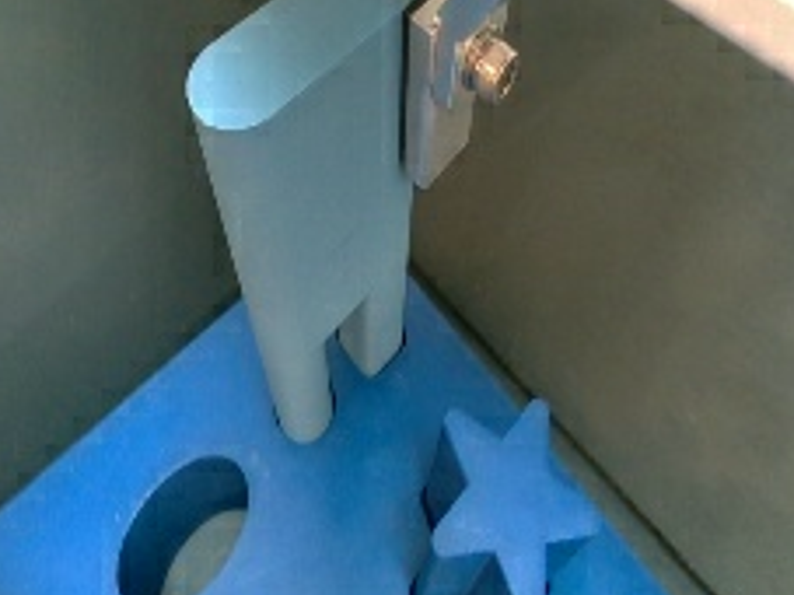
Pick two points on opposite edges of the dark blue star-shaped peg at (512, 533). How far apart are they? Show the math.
True size ≈ 3.8 cm
Opposite edges: (431, 524), (581, 541)
Apparent size = √((581 − 431)² + (541 − 524)²) = 151 px
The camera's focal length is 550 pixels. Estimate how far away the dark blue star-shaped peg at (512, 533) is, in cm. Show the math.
Distance from the camera = focal length × true size / apparent size = 550 × 3.8 / 151 = 13.8 cm
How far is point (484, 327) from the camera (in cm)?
26.5
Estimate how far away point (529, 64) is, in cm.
25.3
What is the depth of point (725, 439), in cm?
21.3
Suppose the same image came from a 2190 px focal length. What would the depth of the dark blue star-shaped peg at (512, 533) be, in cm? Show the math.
Distance from the camera = focal length × true size / apparent size = 2190 × 3.8 / 151 = 55.1 cm
